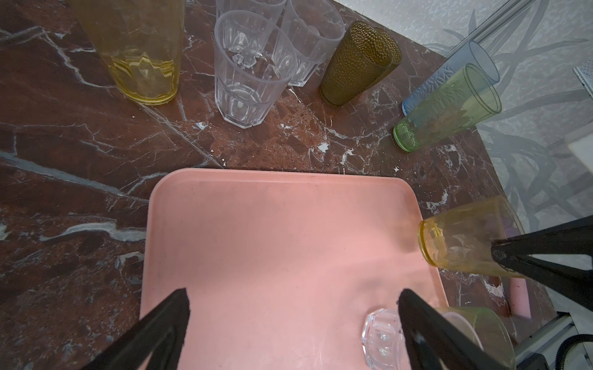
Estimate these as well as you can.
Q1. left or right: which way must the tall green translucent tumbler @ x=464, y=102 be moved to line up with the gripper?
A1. left

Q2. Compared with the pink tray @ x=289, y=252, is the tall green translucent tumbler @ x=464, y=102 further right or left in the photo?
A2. right

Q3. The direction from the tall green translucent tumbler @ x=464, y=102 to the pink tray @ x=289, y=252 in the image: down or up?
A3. down

